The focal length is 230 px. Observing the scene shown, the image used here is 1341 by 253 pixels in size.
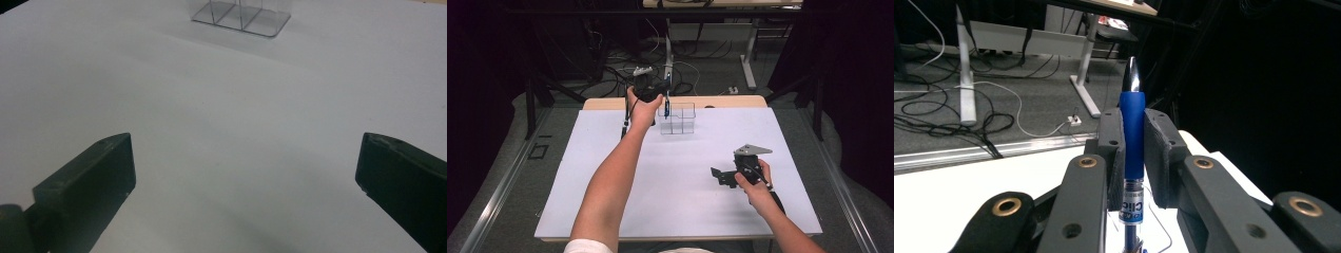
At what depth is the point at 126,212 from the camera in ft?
0.564

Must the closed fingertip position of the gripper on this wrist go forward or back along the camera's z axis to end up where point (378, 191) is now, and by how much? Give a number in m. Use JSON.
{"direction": "back", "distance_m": 0.033}

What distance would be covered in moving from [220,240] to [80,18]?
40.2cm

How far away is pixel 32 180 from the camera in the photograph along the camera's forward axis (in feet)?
0.655

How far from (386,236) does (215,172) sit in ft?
0.394

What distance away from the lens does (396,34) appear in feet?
0.821

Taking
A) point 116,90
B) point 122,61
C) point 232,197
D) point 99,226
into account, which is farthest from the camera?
point 122,61

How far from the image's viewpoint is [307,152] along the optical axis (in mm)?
183

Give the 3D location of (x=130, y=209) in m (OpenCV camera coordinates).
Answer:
(-0.070, 0.063, 0.173)

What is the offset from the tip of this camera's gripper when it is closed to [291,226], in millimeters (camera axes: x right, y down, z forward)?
(37, 61, 40)

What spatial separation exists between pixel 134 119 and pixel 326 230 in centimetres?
18.8

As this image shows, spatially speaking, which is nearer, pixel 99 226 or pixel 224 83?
pixel 99 226

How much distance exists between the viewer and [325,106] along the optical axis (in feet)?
0.676

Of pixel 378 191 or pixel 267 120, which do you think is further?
pixel 267 120

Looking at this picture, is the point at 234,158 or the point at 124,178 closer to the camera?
the point at 124,178

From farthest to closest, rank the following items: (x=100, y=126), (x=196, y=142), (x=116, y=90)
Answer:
(x=116, y=90) → (x=100, y=126) → (x=196, y=142)

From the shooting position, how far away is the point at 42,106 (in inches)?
10.04

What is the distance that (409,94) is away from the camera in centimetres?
20.2

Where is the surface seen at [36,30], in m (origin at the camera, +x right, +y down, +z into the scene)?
(-0.298, -0.153, 0.363)

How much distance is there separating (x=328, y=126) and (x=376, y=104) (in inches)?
1.99

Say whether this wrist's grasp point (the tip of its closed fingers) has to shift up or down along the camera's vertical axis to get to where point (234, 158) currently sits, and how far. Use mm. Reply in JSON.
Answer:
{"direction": "down", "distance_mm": 20}

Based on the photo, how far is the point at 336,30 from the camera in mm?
268

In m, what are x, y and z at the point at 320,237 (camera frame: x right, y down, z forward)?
(0.063, 0.072, 0.147)

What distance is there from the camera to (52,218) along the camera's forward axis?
54 millimetres

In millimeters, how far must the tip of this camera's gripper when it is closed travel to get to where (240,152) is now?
80

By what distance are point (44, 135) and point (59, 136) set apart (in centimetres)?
1.8

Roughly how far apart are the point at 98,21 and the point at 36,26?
0.110 meters
